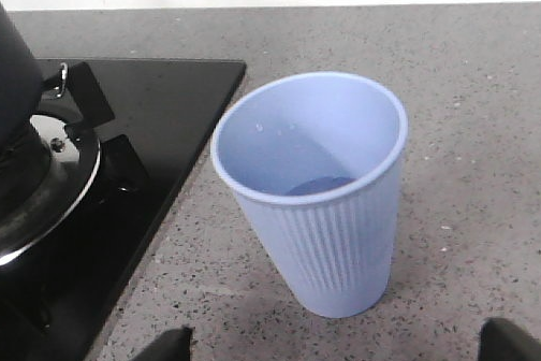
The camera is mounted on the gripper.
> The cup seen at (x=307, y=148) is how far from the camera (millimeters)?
It's 255 millimeters away.
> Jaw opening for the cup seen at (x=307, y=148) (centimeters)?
It measures about 7.3 centimeters.
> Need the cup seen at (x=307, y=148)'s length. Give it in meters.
Looks like 0.106 meters.
